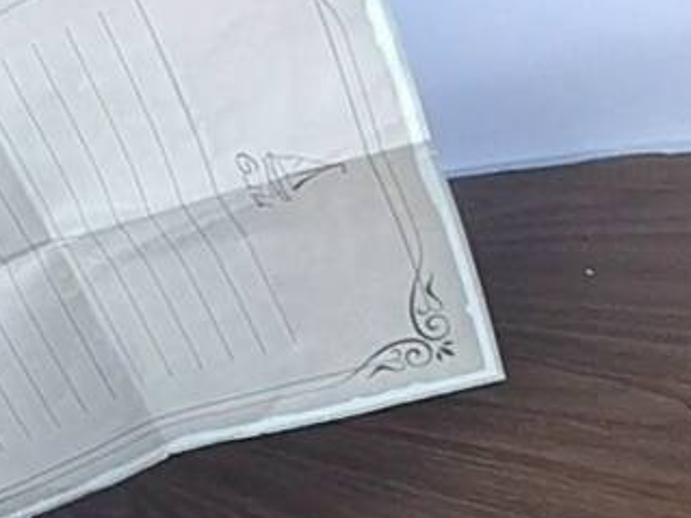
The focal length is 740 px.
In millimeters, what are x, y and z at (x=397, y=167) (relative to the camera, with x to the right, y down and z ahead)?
(14, -25, 199)

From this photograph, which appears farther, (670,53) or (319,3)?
(670,53)

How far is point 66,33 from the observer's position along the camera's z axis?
0.622 feet

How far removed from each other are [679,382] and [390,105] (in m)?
0.291

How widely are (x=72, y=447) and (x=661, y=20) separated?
1.648ft

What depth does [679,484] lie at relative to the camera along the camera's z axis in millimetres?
345

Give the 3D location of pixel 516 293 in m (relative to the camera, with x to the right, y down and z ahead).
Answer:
(0.128, 0.025, 0.542)

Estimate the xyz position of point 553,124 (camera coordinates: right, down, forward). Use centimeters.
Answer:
(19.0, -12.3, 64.8)

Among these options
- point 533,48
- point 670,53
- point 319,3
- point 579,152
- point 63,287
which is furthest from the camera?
point 579,152

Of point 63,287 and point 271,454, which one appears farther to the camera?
point 271,454

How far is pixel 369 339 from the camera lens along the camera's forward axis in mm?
222

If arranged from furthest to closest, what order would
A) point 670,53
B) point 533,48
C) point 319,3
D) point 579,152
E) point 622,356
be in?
point 579,152
point 533,48
point 670,53
point 622,356
point 319,3

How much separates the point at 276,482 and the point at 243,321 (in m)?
0.341

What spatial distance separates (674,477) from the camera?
35.0cm

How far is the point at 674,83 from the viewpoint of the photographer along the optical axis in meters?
0.544

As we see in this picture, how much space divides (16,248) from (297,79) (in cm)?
10.1

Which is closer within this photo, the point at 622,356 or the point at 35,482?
the point at 35,482

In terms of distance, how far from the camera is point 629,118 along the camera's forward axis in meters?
0.594

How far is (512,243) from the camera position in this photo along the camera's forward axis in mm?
590

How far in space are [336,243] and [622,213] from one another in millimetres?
394

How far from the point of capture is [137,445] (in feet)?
0.790

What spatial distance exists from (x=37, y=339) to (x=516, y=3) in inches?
19.36

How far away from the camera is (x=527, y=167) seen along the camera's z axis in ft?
2.243
